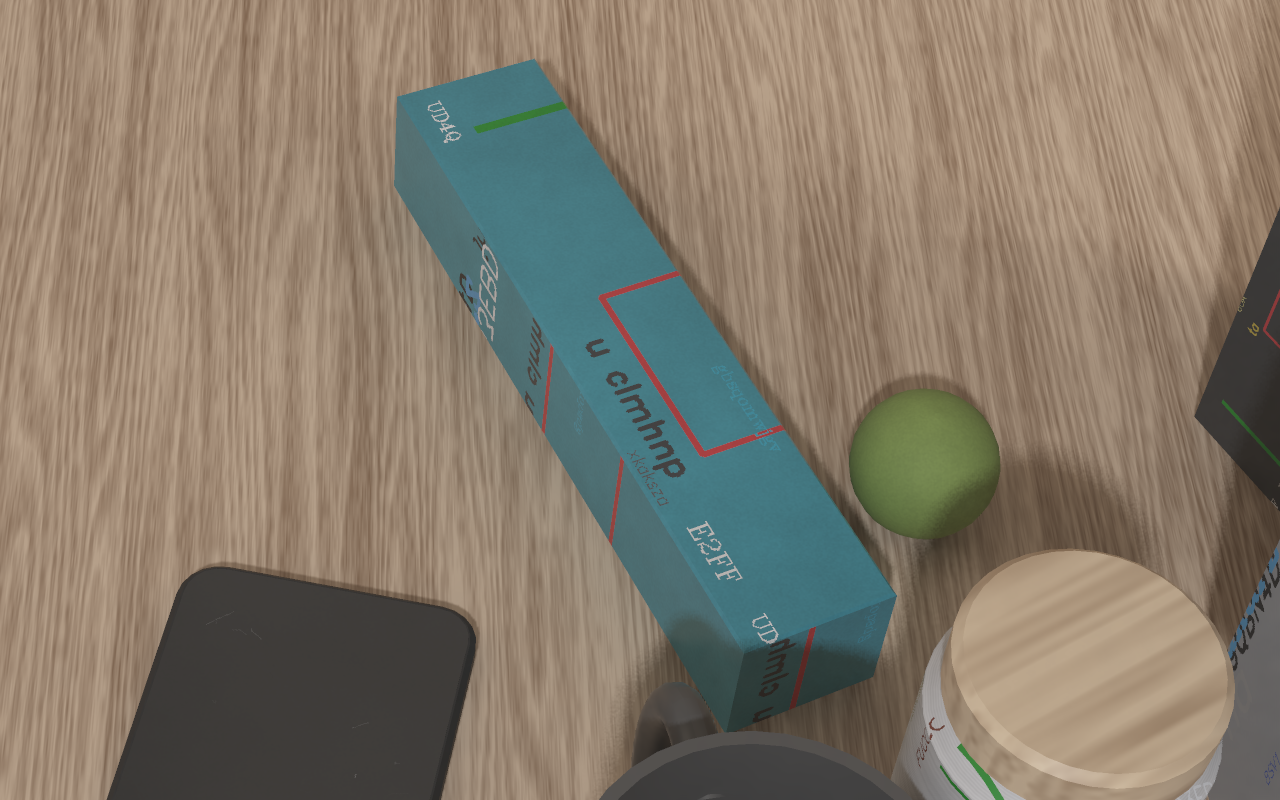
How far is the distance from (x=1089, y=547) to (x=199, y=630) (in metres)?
0.24

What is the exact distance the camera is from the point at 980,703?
49.4cm

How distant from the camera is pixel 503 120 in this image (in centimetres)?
72.6

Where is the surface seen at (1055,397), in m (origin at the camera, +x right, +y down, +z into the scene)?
(0.117, -0.001, 0.730)

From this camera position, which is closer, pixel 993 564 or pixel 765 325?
pixel 993 564

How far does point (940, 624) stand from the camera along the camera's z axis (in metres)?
0.68

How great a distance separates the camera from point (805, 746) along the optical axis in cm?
51.1

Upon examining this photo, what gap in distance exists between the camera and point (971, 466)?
66.7 centimetres

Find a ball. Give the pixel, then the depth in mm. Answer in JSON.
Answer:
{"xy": [924, 463], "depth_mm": 664}

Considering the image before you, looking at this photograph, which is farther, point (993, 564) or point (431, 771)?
point (993, 564)

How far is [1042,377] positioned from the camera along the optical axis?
0.73 m

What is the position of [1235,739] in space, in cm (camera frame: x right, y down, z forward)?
(14.5, 8.3, 62.9)

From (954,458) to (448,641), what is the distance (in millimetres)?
138

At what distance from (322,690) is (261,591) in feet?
0.11

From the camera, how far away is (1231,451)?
2.361ft

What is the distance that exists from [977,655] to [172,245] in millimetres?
321

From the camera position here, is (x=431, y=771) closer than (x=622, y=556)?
Yes

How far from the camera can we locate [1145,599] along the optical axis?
1.683 ft
